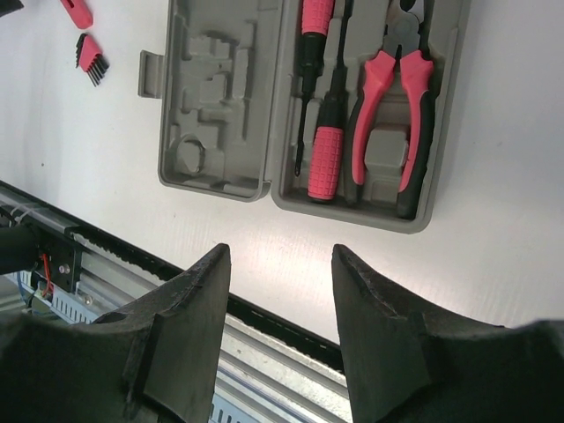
- With 12 o'clock as straight ahead, which is closer to the direction of the pliers located at (402, 24) for a viewer at the camera looking where it looks: 3 o'clock or 9 o'clock?
A) 9 o'clock
B) 3 o'clock
- B)
- Moving rightward in the image from the screwdriver located at (315, 12), is the gripper heading toward or away from the pliers located at (402, 24)?
A) away from
B) toward
- B)
